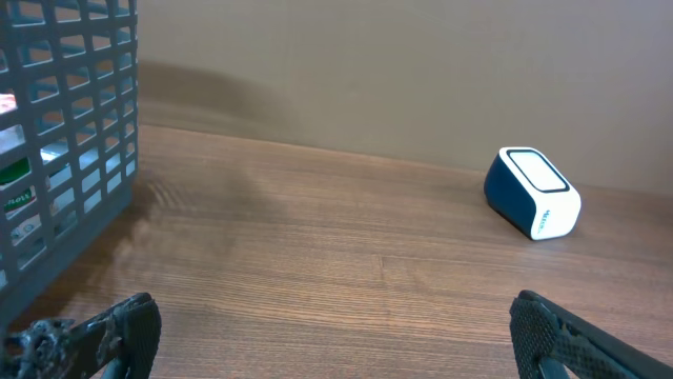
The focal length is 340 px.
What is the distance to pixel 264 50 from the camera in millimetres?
544

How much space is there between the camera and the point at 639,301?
386 mm

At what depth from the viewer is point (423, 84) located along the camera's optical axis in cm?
57.0

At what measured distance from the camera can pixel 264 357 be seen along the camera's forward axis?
0.862 feet

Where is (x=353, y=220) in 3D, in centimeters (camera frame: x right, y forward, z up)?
(2.1, 44.2, -3.9)

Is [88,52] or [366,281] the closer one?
[88,52]

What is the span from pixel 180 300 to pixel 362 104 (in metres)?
0.42

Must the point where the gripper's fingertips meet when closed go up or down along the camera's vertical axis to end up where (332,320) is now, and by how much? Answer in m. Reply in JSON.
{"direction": "down", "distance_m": 0.082}

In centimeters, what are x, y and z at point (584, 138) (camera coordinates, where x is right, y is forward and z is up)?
(45.0, 61.7, 9.5)

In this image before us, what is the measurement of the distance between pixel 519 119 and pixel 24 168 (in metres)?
0.66

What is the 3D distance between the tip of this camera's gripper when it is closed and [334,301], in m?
0.24

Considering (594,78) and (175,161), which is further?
(594,78)

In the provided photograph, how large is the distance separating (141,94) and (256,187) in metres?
0.30

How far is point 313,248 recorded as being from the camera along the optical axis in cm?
38.3

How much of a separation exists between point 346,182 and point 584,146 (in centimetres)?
45.9

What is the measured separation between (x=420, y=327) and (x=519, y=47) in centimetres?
47.1

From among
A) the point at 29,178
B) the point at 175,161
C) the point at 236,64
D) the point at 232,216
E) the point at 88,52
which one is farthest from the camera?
the point at 236,64

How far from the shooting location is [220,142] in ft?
1.91

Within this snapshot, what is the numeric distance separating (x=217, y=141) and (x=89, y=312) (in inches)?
14.14

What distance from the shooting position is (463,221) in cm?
48.0

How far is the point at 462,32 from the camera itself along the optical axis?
527 millimetres

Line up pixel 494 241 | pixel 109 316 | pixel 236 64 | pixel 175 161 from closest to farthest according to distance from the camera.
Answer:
pixel 109 316 < pixel 494 241 < pixel 175 161 < pixel 236 64

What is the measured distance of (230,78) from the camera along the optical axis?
22.38 inches

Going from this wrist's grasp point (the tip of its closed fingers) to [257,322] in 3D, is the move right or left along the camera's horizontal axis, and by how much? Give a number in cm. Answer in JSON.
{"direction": "left", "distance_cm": 6.7}

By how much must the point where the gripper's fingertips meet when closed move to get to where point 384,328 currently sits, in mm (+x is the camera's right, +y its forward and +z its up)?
(42, 207, -89)

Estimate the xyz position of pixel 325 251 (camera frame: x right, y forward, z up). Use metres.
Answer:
(-0.014, 0.383, -0.068)

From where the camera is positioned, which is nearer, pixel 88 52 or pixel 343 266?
pixel 88 52
